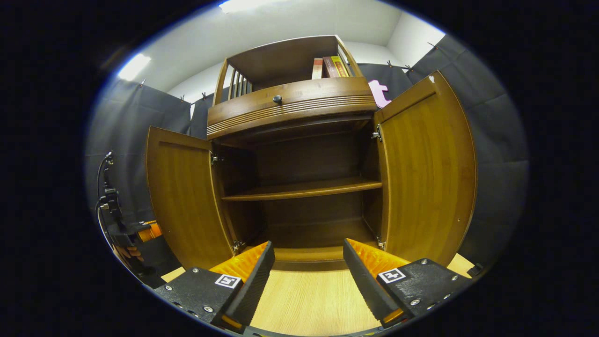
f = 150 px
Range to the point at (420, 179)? 8.7 inches.
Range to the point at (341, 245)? 20.9 inches.
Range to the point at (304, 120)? 16.2 inches.
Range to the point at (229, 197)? 18.8 inches.
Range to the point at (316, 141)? 31.2 inches.
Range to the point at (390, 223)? 13.6 inches.
